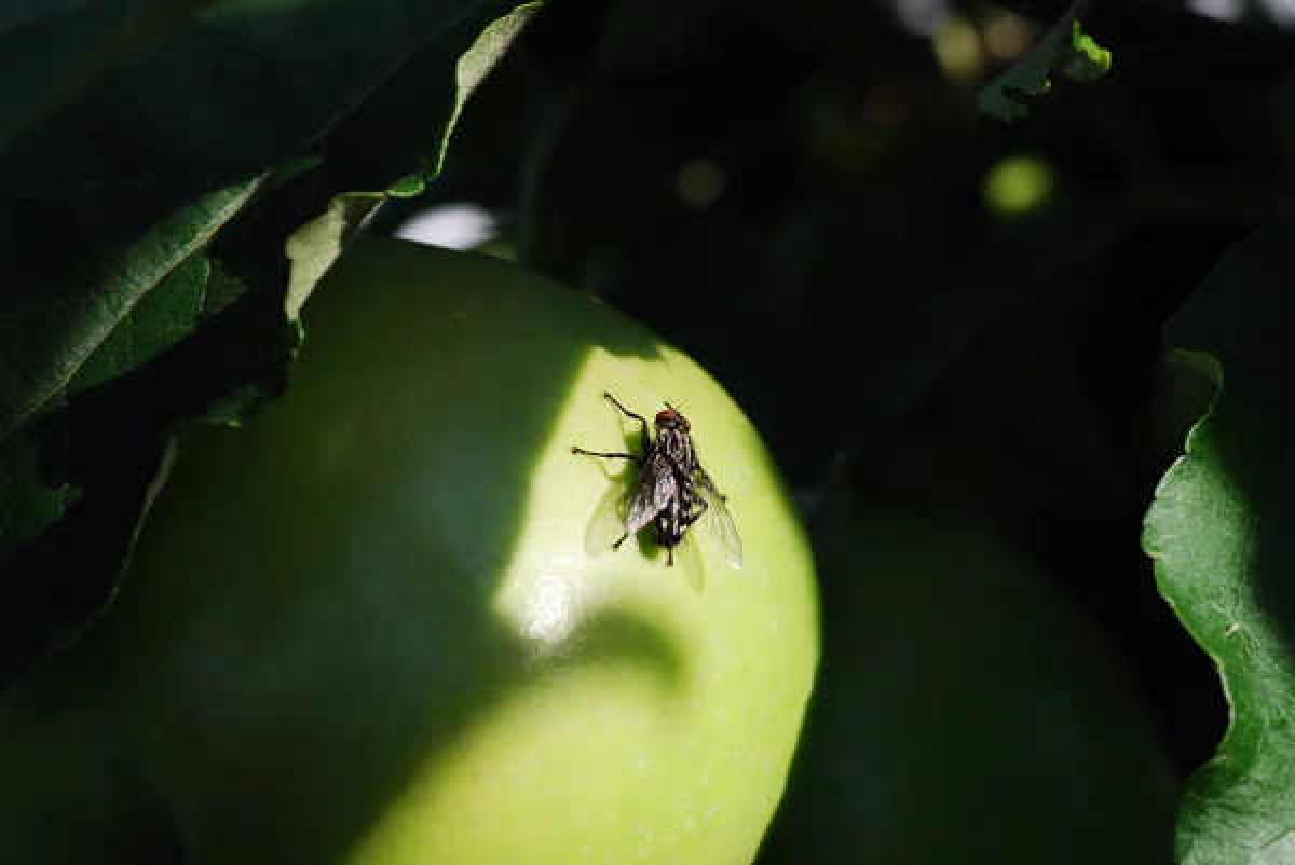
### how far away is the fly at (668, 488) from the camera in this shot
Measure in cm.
approx. 18.1cm

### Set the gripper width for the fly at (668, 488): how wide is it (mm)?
approx. 8mm

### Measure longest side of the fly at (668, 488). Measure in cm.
approx. 1.4cm

